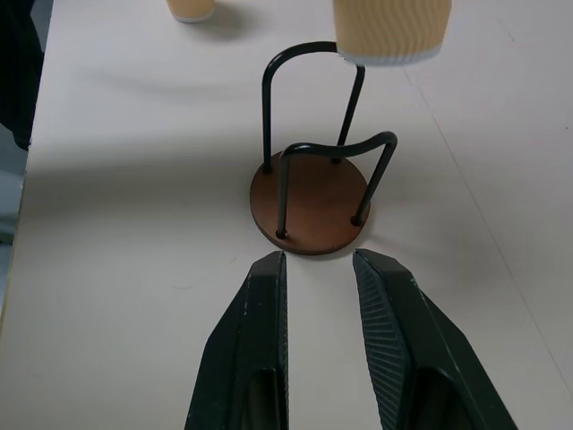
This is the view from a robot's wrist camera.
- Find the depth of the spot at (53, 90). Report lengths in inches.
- Close to 14.4 inches.
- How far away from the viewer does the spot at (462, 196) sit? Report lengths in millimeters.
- About 326 millimeters from the camera.
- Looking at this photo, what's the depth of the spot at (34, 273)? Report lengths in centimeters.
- Depth: 27.6 centimeters.
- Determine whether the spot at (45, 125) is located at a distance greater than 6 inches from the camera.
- yes
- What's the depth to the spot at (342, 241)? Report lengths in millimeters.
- It's 284 millimeters away.
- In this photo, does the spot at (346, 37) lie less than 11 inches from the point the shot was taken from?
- yes
